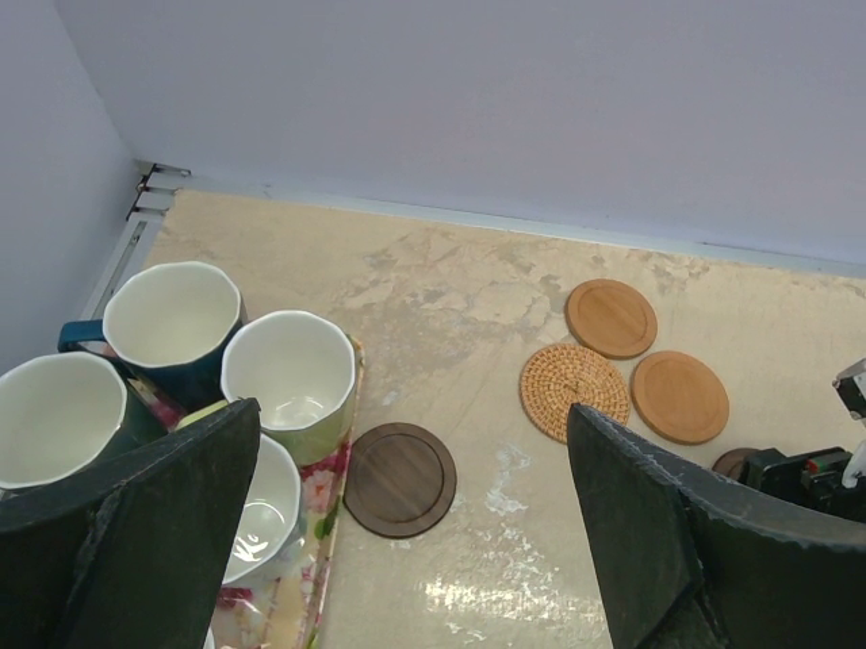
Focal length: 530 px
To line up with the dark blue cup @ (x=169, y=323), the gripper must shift left.
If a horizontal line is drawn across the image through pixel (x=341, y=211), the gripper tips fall below it.
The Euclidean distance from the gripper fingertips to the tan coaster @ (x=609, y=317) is 0.404 m.
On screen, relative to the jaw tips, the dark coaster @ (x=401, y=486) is lower.
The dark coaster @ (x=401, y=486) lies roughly 0.277 m from the fingertips.
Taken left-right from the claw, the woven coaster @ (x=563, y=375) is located 0.119 m to the right.
